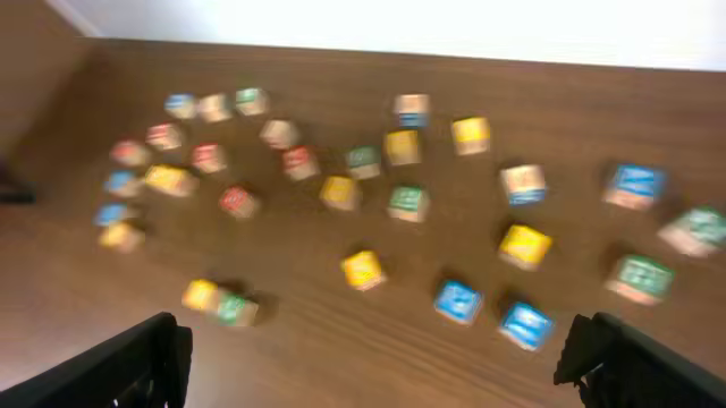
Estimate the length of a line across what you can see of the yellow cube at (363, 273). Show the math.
Physical size ≈ 4.1 cm
Opposite edges: (355, 253), (369, 287)
Size in pixels = √((369 - 355)² + (287 - 253)²) = 37 px
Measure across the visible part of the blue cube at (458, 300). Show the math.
Physical size ≈ 3.5 cm
Opposite edges: (450, 318), (466, 287)
Size in pixels = √((466 - 450)² + (318 - 287)²) = 35 px
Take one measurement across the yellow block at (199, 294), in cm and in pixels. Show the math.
Physical size ≈ 3.6 cm
Opposite edges: (196, 309), (203, 280)
Size in pixels = √((203 - 196)² + (309 - 280)²) = 30 px
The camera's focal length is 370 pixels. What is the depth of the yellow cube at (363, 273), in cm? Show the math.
Distance = focal length · physical size / size in pixels = 370 · 4.1 / 37 = 41.0 cm
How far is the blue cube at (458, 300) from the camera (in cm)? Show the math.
Distance = focal length · physical size / size in pixels = 370 · 3.5 / 35 = 37.0 cm
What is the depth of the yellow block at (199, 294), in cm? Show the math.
Distance = focal length · physical size / size in pixels = 370 · 3.6 / 30 = 44.4 cm
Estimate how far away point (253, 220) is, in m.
0.519
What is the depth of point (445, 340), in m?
0.380
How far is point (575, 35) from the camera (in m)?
0.458
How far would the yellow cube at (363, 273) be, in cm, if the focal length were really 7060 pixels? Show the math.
Distance = focal length · physical size / size in pixels = 7060 · 4.1 / 37 = 782.3 cm
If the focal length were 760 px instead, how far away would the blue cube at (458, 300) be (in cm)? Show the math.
Distance = focal length · physical size / size in pixels = 760 · 3.5 / 35 = 76.0 cm
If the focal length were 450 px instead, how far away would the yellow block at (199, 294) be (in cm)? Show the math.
Distance = focal length · physical size / size in pixels = 450 · 3.6 / 30 = 54.0 cm
